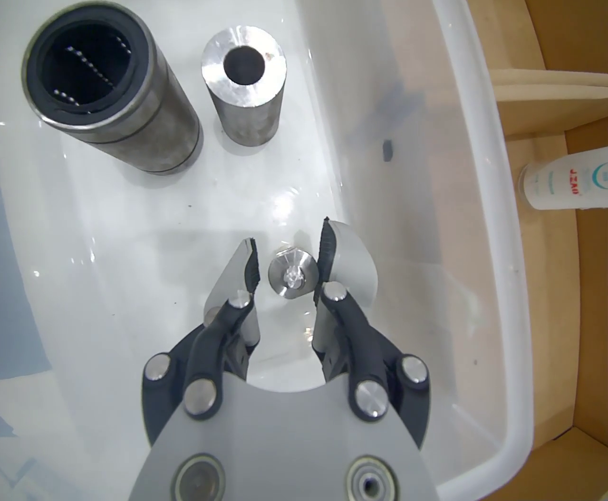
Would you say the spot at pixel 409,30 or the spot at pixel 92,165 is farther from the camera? spot at pixel 92,165
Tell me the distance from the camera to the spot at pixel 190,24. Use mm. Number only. 133
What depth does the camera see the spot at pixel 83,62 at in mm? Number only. 80
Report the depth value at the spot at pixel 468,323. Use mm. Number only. 88
